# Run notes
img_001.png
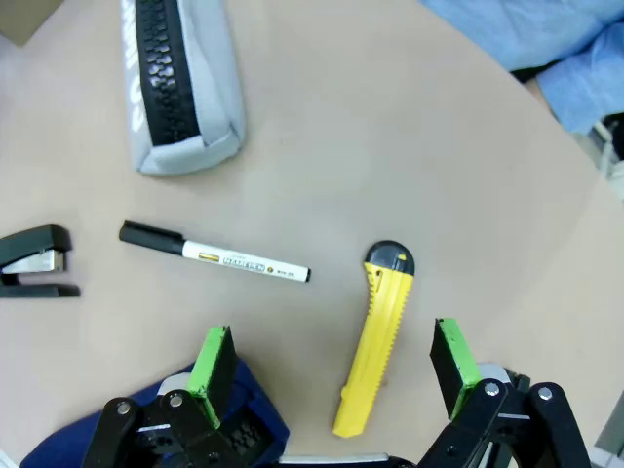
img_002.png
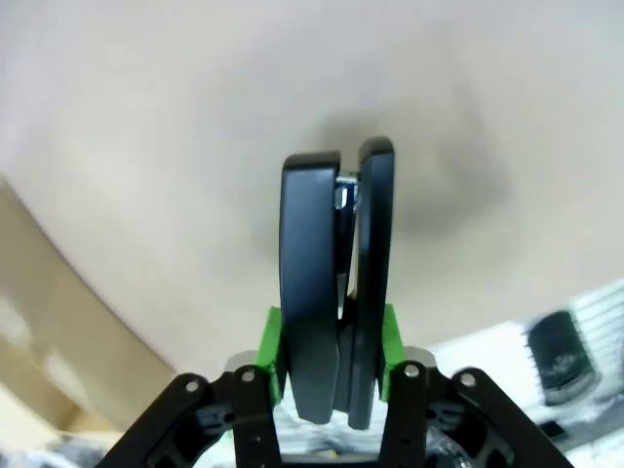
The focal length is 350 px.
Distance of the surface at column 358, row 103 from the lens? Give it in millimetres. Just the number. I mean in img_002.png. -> 148
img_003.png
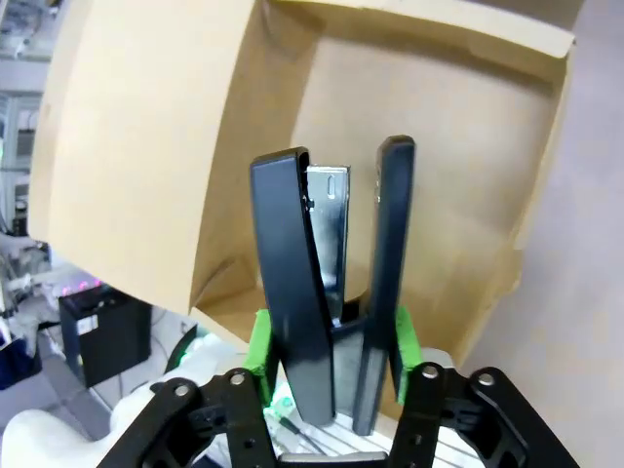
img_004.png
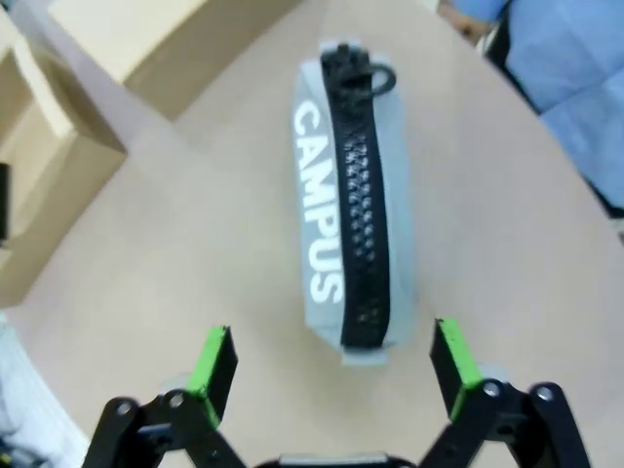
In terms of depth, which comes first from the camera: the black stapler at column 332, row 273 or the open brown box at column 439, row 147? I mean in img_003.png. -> black stapler
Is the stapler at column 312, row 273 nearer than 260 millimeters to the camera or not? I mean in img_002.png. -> Yes.
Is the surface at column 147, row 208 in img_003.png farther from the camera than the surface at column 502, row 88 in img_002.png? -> Yes.
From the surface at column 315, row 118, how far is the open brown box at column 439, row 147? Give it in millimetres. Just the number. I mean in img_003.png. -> 98
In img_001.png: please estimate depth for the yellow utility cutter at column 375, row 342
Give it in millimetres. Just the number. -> 239
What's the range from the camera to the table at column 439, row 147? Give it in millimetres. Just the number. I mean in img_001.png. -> 268
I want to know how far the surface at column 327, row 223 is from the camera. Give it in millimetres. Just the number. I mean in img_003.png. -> 113
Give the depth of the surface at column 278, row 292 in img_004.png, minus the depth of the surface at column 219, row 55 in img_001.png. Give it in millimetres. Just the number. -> 96
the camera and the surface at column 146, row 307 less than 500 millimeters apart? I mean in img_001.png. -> Yes.
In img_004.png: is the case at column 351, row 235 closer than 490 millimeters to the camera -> Yes.
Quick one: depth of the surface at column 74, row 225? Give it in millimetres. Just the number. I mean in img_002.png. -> 209
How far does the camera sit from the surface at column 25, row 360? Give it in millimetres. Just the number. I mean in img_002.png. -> 296
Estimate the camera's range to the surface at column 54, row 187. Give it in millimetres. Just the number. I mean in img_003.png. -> 261
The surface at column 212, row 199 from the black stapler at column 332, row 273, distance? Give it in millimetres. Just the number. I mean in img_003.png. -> 143
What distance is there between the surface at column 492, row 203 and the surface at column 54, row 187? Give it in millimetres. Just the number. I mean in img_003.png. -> 360
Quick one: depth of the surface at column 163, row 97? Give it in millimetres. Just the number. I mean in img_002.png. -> 155
